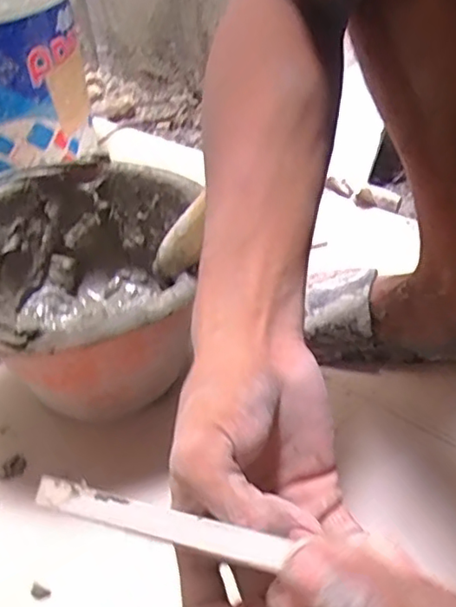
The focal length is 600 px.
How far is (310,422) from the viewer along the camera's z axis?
11.20 inches

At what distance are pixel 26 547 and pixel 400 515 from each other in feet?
0.947

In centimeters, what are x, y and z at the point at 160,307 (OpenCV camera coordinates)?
(-4.9, 0.3, 42.9)

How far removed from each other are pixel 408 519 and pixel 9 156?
755mm

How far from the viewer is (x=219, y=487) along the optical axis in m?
0.232

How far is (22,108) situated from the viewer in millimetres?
843

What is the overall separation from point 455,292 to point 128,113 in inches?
35.54

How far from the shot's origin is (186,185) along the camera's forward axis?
1.778 ft

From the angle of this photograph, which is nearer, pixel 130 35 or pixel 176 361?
pixel 176 361

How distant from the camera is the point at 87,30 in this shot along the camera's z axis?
1339 mm

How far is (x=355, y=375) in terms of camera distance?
1.886 ft

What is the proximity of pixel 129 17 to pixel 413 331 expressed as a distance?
1.016 m

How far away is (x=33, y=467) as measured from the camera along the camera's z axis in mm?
518

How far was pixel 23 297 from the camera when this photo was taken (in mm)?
579

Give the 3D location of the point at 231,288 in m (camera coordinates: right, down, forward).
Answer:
(0.002, -0.007, 0.302)

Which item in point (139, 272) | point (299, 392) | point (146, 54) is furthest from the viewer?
point (146, 54)

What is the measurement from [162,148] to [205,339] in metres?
0.887

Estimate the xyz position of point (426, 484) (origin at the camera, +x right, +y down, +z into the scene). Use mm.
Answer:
(155, 142, 469)

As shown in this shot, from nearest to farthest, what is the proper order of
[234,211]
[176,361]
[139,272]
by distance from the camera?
[234,211]
[176,361]
[139,272]

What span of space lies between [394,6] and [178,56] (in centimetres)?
93.0

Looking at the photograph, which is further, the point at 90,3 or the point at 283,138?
the point at 90,3

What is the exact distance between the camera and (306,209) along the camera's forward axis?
0.340 meters

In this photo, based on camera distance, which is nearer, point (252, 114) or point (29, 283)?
point (252, 114)
